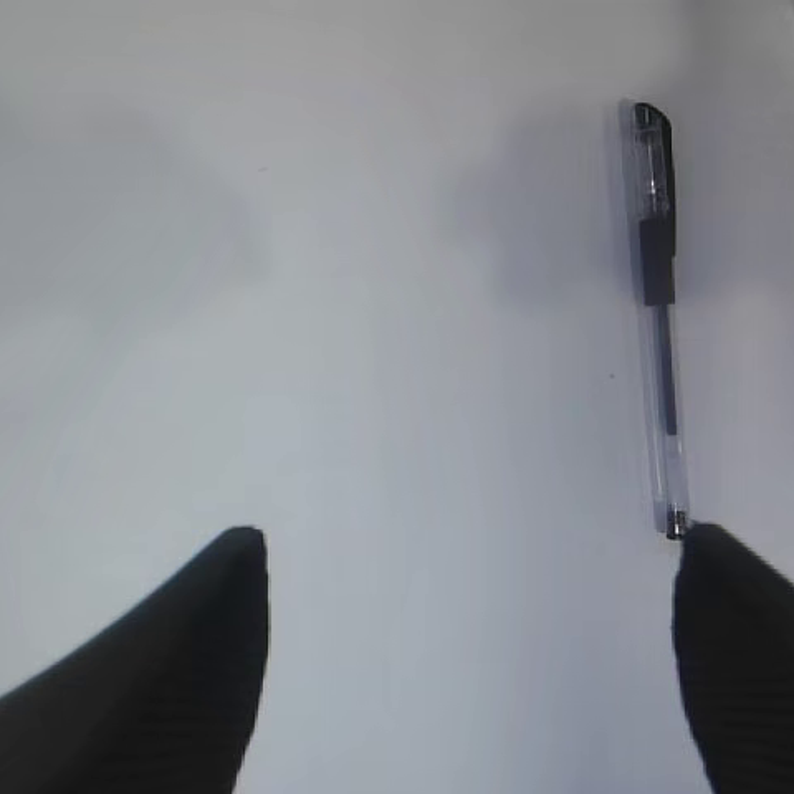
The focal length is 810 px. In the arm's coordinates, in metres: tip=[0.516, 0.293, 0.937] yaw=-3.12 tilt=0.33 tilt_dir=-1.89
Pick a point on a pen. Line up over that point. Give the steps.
Pen: at (657, 313)
Spot straight below the gripper: (412, 435)
Error right in the image ≈ 0.086 m
Error up in the image ≈ 0.043 m
Image right, in the arm's axes = (cos(yaw), sin(yaw)) = (cos(-3.12), sin(-3.12)) = (-1.000, -0.022)
Image up, in the arm's axes = (-sin(yaw), cos(yaw)) = (0.022, -1.000)
Move = error right · image right + error up · image up = 0.086 · (-1.000, -0.022) + 0.043 · (0.022, -1.000) = (-0.085, -0.045) m
New position = tip + move = (0.516, 0.293) + (-0.085, -0.045) = (0.431, 0.248) m
Length of the move = √((-0.085)² + (-0.045)²) = 0.096 m
Lined up before the move (within 0.02 m)? 0.096 ≥ 0.02, so no
